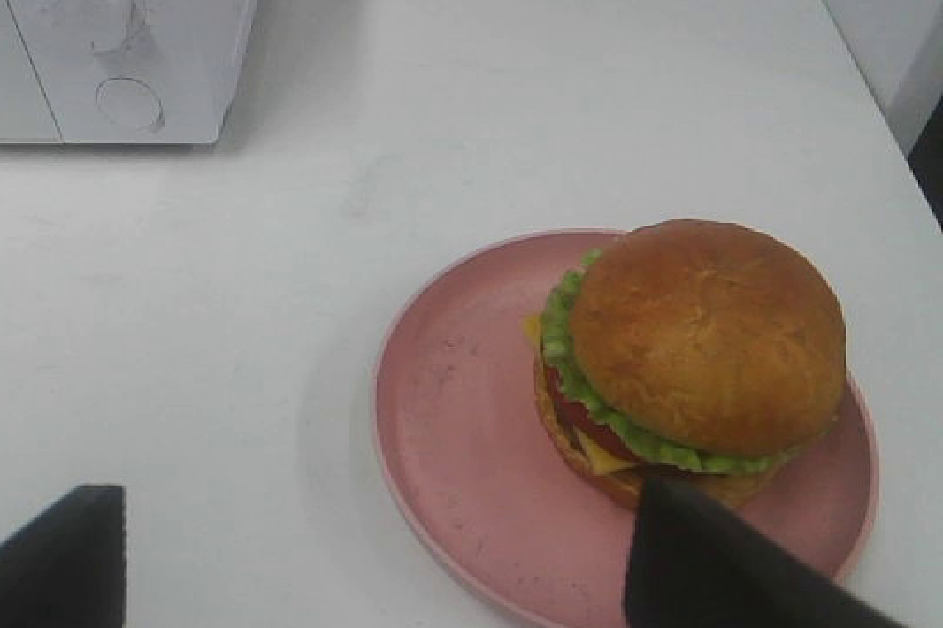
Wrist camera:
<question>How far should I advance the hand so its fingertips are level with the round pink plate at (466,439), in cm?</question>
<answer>25 centimeters</answer>
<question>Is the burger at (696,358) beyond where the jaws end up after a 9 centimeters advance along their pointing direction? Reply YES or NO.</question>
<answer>YES</answer>
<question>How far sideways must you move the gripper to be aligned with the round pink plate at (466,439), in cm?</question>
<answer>right 5 centimeters</answer>
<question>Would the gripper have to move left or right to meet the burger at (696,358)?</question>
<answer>right</answer>
